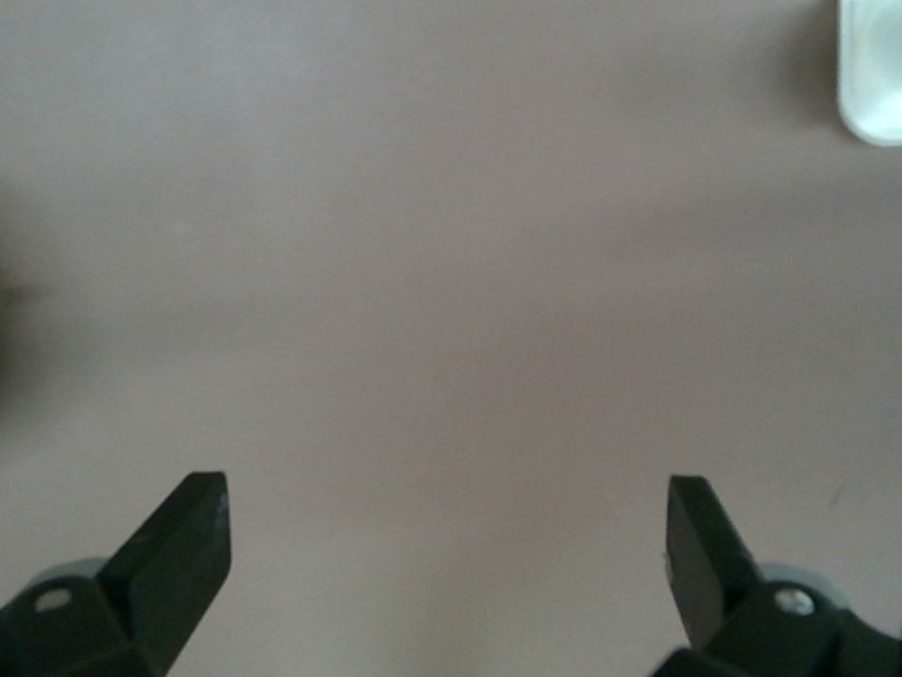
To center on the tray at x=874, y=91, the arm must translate right.
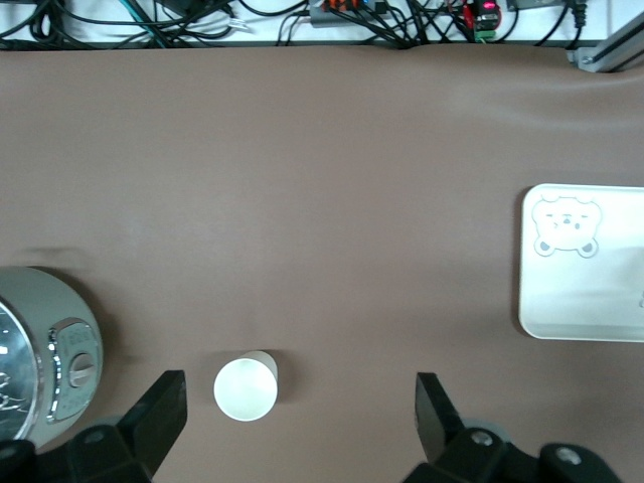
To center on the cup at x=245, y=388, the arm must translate left.
